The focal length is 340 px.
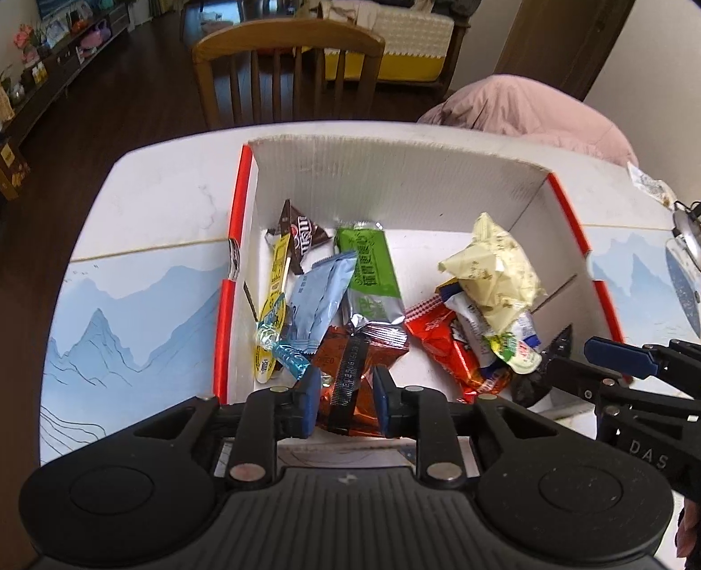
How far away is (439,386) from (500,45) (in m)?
2.229

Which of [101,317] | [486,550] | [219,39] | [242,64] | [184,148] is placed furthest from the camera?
[242,64]

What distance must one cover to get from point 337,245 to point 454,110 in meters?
0.565

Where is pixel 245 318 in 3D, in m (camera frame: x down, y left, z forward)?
(0.023, 0.071, 0.217)

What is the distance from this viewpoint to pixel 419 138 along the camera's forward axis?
0.436 meters

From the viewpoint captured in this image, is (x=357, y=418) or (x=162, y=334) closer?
(x=357, y=418)

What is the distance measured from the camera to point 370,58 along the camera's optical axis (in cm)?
67.1

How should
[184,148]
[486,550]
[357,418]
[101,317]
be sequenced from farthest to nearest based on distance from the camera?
[184,148] > [101,317] > [357,418] > [486,550]

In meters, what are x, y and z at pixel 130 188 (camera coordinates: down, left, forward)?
(-0.122, 0.273, 0.339)

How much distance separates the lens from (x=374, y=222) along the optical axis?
331 mm

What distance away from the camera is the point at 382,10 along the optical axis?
4.173ft

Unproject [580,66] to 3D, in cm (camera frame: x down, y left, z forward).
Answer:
(-163.9, -171.3, 164.7)

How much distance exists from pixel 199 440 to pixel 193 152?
0.406m

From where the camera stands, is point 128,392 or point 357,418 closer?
point 357,418

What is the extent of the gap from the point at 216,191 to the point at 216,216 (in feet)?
0.125

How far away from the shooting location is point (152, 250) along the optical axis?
302 millimetres

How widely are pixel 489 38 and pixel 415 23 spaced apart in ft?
1.838

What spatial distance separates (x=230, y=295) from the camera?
0.177 m

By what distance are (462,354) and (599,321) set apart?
12.1 cm

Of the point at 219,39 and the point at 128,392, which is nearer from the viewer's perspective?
the point at 128,392

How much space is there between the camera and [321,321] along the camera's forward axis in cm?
23.8

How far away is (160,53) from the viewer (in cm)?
208.1

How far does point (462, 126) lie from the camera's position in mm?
678
